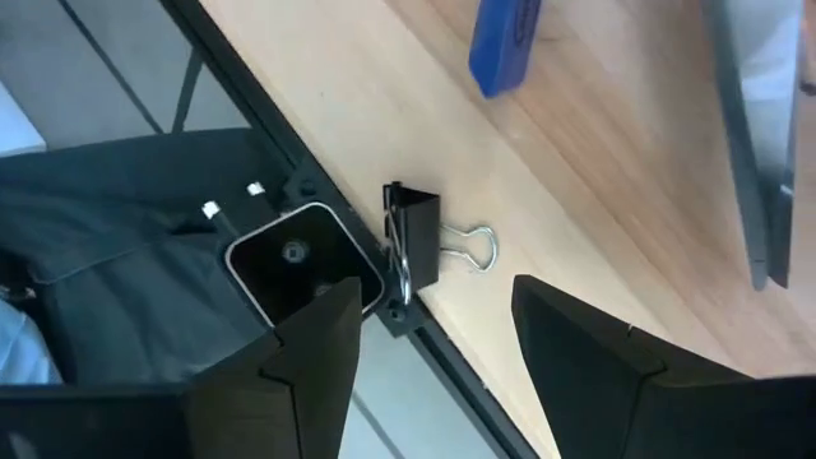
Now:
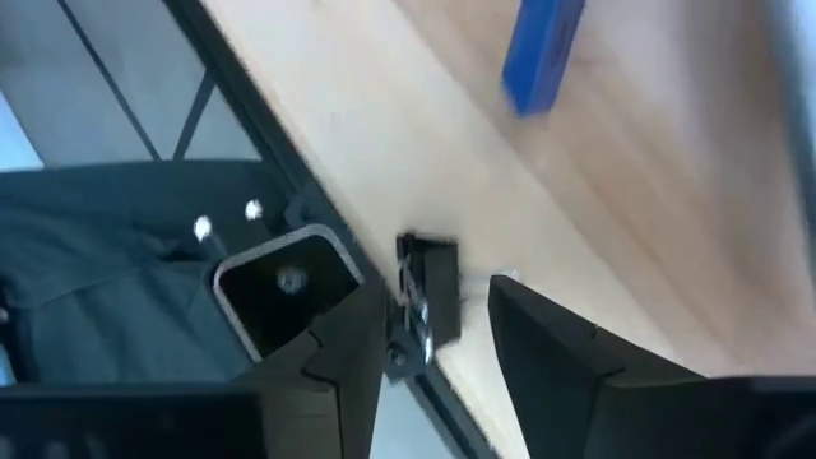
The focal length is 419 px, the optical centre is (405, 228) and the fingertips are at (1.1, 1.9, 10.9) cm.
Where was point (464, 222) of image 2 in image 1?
[446, 179]
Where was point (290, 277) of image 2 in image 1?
[294, 249]
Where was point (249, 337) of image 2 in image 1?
[261, 307]
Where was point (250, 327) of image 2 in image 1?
[261, 297]
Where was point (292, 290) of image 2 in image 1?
[297, 260]
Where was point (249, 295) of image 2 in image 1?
[258, 268]
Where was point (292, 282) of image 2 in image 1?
[296, 253]
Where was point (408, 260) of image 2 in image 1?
[393, 210]
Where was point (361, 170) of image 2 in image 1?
[350, 141]
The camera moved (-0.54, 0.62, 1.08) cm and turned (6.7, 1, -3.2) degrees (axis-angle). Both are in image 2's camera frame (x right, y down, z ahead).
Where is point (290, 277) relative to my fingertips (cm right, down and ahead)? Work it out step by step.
In image 1: (294, 249)
Lens distortion: small
Without the rotation = (294, 249) rotated by (-6.7, -1, 3.2) degrees = (282, 292)
Parallax in y = 292 - 277 = 15 px
Pixels from centre = 292 - 228 = 64 px
Depth = (focal length * move down - pixels from centre * move ahead) / parallax = (419 * 0.62 - 64 * 1.08) / 15 = (259.78 - 69.12) / 15 = 190.66 / 15 = 12.7 cm
Right of the camera = (x - centre x) * depth / focal length = (290 - 405) * 12.7 / 419 = -3.5 cm
Down from the camera = (y - centre y) * depth / focal length = (277 - 228) * 12.7 / 419 = 1.5 cm
Offset = (right, down, depth) - fingertips = (-3.5, 1.5, 12.7) - (1.1, 1.9, 10.9) = (-4.6, -0.4, 1.8) cm
Between the fingers? no
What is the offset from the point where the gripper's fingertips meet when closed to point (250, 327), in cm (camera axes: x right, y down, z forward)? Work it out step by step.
In image 1: (261, 297)
Lens distortion: small
Without the rotation = (261, 297) rotated by (-6.7, -1, 3.2) degrees = (244, 340)
Parallax in y = 340 - 327 = 13 px
Pixels from centre = 340 - 228 = 112 px
Depth = (focal length * move down - pixels from centre * move ahead) / parallax = (419 * 0.62 - 112 * 1.08) / 13 = (259.78 - 120.96) / 13 = 138.82 / 13 = 10.7 cm
Right of the camera = (x - centre x) * depth / focal length = (250 - 405) * 10.7 / 419 = -4.0 cm
Down from the camera = (y - centre y) * depth / focal length = (327 - 228) * 10.7 / 419 = 2.5 cm
Offset = (right, down, depth) - fingertips = (-4.0, 2.5, 10.7) - (1.1, 1.9, 10.9) = (-5.1, 0.6, -0.2) cm
Between the fingers? no
